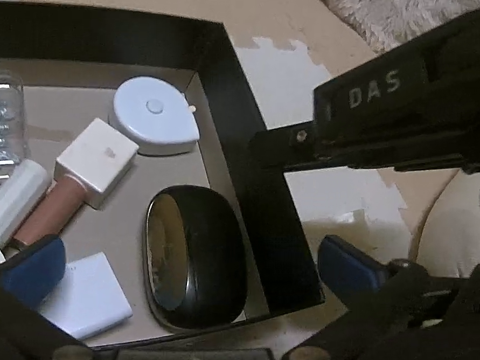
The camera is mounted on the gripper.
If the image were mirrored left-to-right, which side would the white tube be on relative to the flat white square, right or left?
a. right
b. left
a.
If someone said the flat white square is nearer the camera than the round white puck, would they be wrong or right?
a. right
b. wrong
a.
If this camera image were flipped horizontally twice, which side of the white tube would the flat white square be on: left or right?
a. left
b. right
b.
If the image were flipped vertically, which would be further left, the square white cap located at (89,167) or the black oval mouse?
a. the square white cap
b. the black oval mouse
a.
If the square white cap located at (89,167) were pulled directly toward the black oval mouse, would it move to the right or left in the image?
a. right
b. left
a.
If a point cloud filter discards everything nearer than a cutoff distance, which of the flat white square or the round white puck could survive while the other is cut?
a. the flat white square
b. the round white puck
b.
